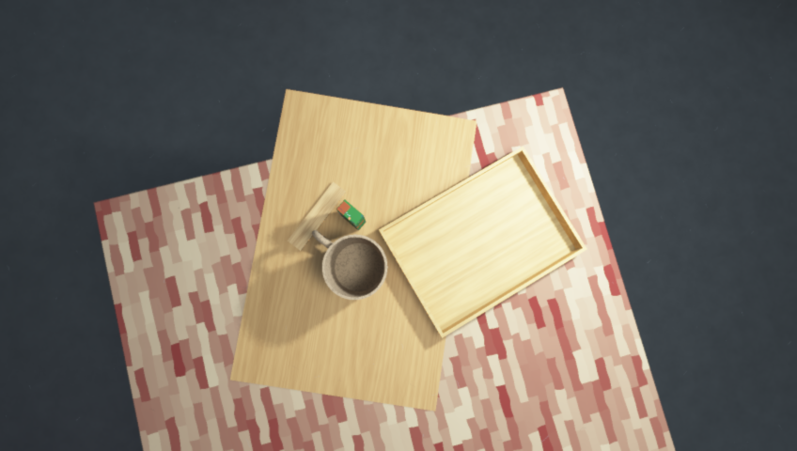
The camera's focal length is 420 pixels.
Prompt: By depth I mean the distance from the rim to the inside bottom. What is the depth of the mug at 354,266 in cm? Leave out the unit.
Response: 10.0

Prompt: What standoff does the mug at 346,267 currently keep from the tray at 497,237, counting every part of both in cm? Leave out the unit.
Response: 1.4

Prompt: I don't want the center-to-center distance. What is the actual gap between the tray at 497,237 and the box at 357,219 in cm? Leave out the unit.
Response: 2.7

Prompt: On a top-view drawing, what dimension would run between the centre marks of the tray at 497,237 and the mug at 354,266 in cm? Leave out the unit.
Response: 21.1

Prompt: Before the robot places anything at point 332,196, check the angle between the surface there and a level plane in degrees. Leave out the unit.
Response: 0

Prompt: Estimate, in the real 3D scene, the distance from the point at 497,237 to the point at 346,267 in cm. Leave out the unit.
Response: 26.2

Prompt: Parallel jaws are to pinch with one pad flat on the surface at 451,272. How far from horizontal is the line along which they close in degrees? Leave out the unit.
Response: 90

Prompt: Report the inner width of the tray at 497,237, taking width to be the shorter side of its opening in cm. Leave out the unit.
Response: 19.1

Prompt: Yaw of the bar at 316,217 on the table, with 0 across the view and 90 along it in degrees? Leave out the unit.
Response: 53

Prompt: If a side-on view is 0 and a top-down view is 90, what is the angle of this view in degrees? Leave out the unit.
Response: 84

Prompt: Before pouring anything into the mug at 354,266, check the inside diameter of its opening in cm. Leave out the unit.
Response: 8.7

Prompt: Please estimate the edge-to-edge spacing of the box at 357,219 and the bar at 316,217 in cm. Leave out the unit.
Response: 2.0

